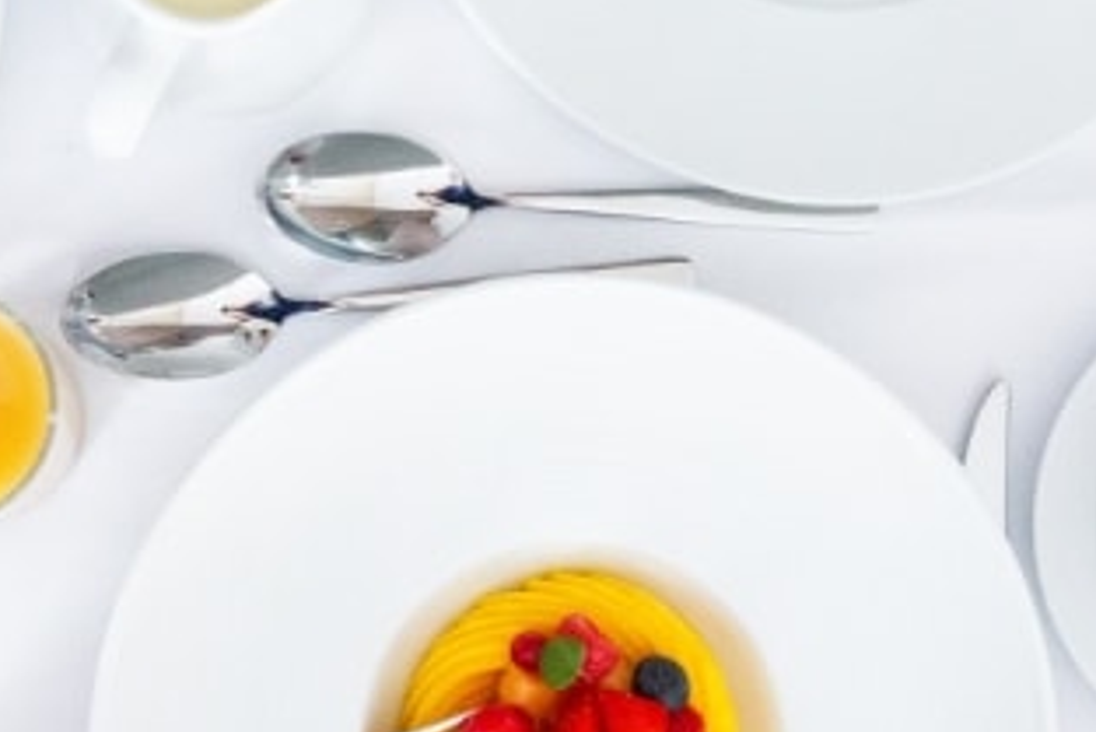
Query: What is the longest measurement of the silver spoon seen at (232, 309)?
Options: 19 cm | 33 cm
Result: 19 cm
Query: From the camera, how far is the silver spoon seen at (232, 309)?
Options: 44 cm | 96 cm | 20 cm
Result: 96 cm
